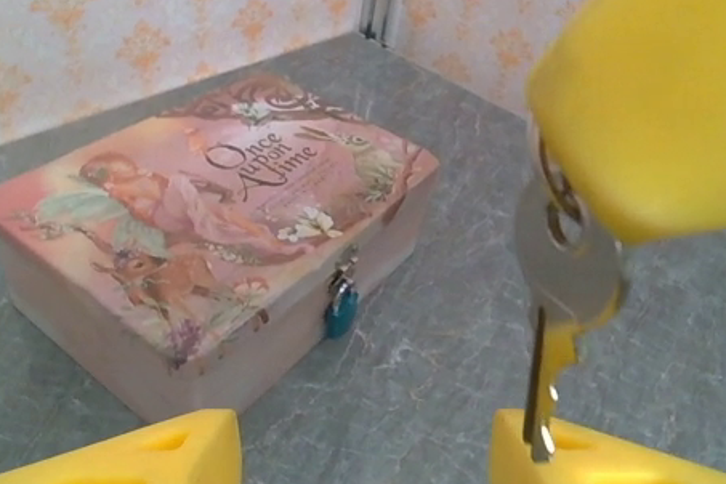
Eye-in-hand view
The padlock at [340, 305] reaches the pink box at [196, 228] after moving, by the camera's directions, 8 centimeters left, 5 centimeters up and 3 centimeters back.
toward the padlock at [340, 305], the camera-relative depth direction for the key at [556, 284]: farther
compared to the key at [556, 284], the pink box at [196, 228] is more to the left in this shot.
